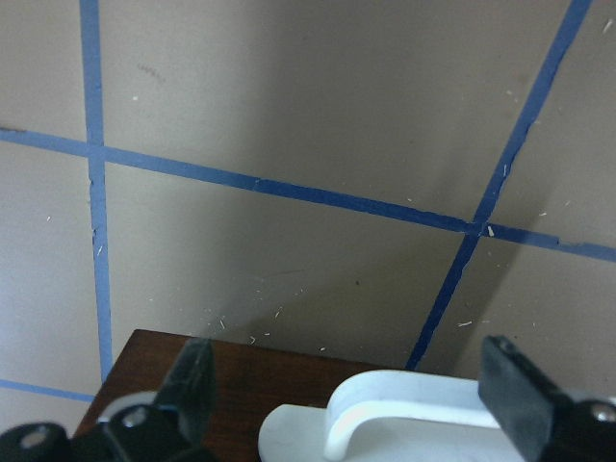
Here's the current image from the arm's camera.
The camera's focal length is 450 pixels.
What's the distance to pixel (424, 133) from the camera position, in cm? The depth is 25.7cm.
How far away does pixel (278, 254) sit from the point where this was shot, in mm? 305mm from the camera.
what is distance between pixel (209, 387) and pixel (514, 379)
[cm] I'd say 8.8cm.
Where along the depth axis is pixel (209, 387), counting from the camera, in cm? 13.8cm from the camera.
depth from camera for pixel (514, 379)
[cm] 11.9cm from the camera.
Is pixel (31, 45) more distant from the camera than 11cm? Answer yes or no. yes
